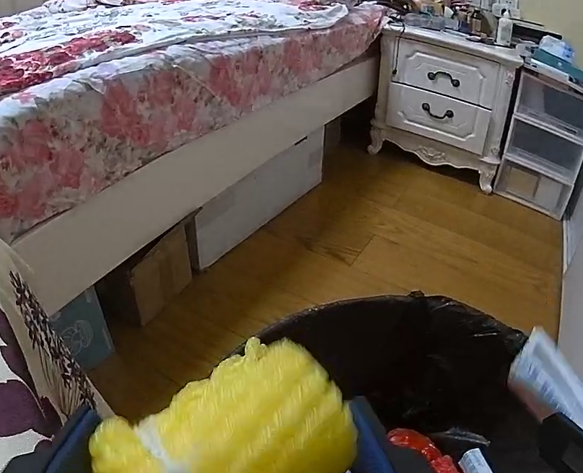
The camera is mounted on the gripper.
> I'd like the distance from the camera to the black-lined trash bin located at column 395, row 313.
11.4 inches
> Estimate the distance between the camera and the white nightstand located at column 445, row 96.
59.8 inches
> Which one is less deep in the scene, the floral quilt located at column 106, row 89 or the spot at pixel column 516, row 72?
the floral quilt located at column 106, row 89
> Estimate the camera's range to the spot at pixel column 576, row 233.
51.7 inches
> From where the camera is, is the spot at pixel column 309, row 11 the more distant one compared to the spot at pixel column 189, row 62?
yes
> From where this photo was taken, how far away is the spot at pixel column 263, row 423?
3.6 inches
> Say how much deeper the spot at pixel column 333, row 31 sits than the spot at pixel column 315, row 443.
44.2 inches
